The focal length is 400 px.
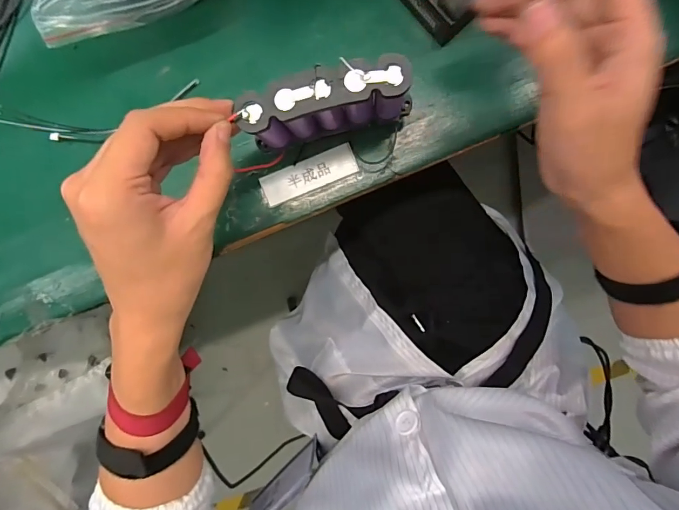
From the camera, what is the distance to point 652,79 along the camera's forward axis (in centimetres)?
20.9

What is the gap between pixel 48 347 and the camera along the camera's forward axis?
56.1cm

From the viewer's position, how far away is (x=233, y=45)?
1.129 feet

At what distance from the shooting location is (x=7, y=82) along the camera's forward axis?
344mm

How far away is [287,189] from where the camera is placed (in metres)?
0.34

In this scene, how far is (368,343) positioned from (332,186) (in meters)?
0.21

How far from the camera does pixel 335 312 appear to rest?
0.51m

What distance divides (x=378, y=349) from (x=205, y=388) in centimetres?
90.6

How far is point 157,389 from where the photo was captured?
0.26 metres

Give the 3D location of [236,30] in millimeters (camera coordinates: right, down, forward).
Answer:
(-89, -193, 344)

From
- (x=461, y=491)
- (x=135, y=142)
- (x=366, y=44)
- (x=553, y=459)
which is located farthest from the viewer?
(x=366, y=44)

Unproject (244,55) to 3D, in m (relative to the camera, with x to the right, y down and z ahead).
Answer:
(-0.082, -0.172, 0.345)

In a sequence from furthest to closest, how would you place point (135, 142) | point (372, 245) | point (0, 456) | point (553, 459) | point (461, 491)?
1. point (0, 456)
2. point (372, 245)
3. point (461, 491)
4. point (553, 459)
5. point (135, 142)

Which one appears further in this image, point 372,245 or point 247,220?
point 372,245

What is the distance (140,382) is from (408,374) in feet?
0.92

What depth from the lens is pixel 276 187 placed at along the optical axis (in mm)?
338

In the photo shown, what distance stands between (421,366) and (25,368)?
20.38 inches

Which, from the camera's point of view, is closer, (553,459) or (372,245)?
(553,459)

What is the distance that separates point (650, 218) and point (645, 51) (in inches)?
4.31

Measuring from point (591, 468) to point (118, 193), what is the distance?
29.0 centimetres

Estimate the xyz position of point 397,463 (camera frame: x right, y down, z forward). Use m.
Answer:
(0.042, 0.152, 0.292)

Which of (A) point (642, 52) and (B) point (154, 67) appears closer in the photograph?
(A) point (642, 52)

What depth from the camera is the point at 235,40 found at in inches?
13.54
